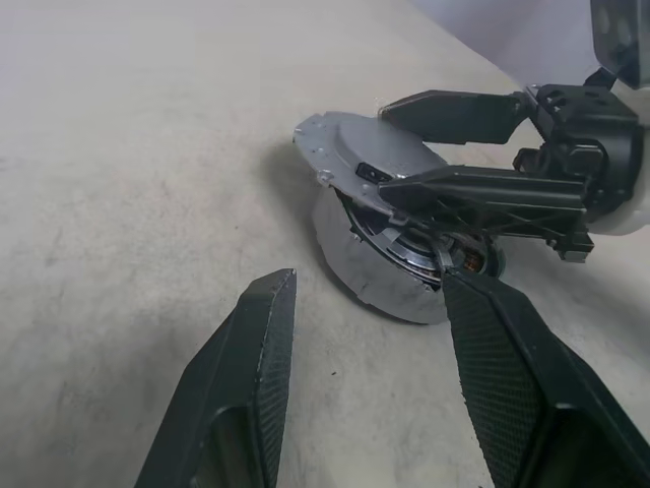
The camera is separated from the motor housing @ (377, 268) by 15 cm.
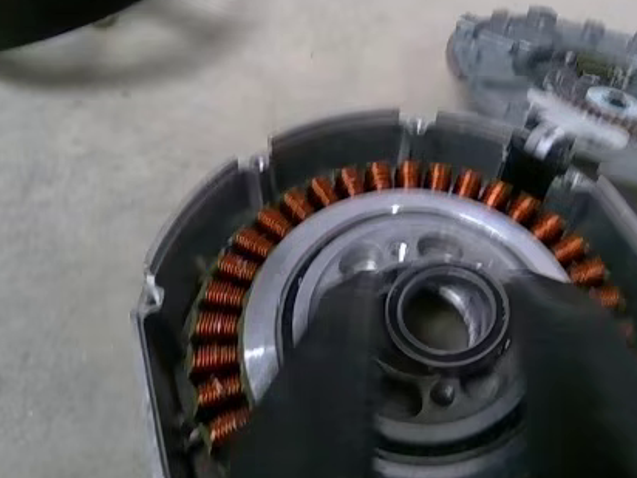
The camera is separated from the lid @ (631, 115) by 14 cm.
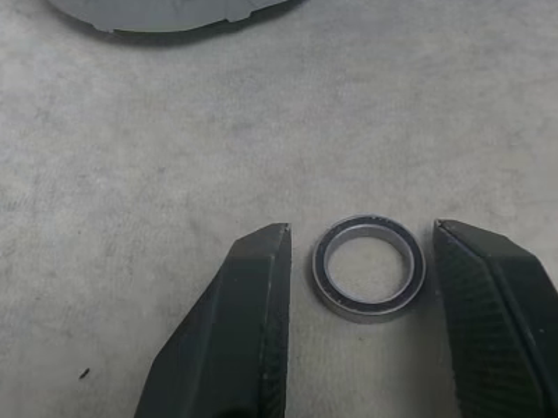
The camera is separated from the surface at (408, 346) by 9 cm.
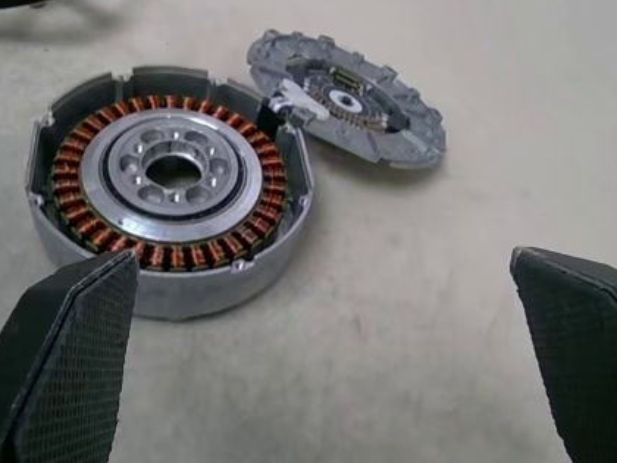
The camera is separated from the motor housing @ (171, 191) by 17 cm.
